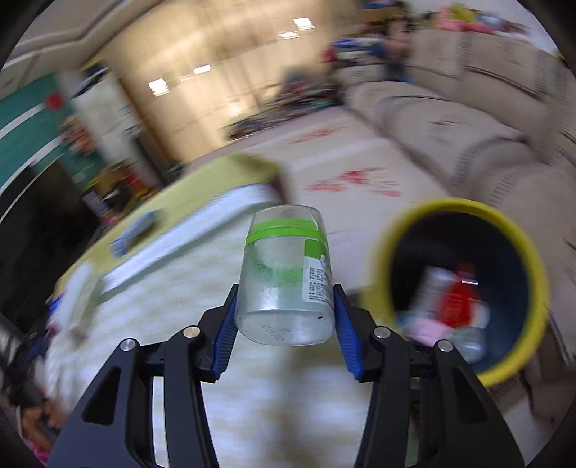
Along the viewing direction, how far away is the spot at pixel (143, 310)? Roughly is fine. 225 mm
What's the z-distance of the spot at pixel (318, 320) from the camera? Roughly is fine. 93 mm
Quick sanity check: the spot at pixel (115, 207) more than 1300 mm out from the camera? Yes
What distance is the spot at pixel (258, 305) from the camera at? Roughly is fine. 91 mm
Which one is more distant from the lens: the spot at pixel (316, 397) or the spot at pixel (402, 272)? The spot at pixel (402, 272)
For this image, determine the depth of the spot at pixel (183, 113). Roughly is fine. 2220 mm
